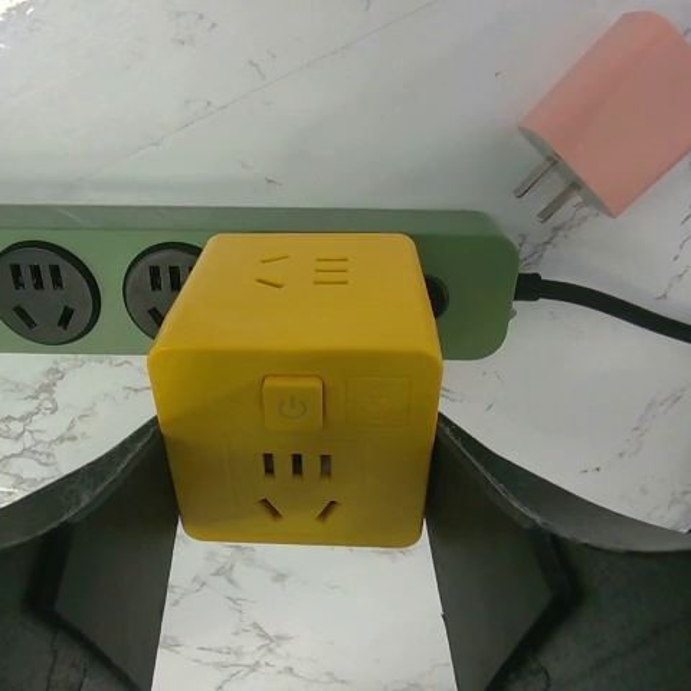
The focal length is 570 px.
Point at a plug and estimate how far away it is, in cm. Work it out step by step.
Location: (638, 101)
Endpoints: (564, 76), (656, 179)
Size in pixels = √((656 - 564)² + (179 - 76)²) = 138 px
Actual size ≈ 4.2 cm
Depth = focal length · actual size / size in pixels = 570 · 4.2 / 138 = 17.3 cm
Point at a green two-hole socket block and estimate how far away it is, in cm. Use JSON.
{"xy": [470, 258], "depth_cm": 17.9}
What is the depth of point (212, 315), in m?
0.12
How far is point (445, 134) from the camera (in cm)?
18.9
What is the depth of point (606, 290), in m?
0.21
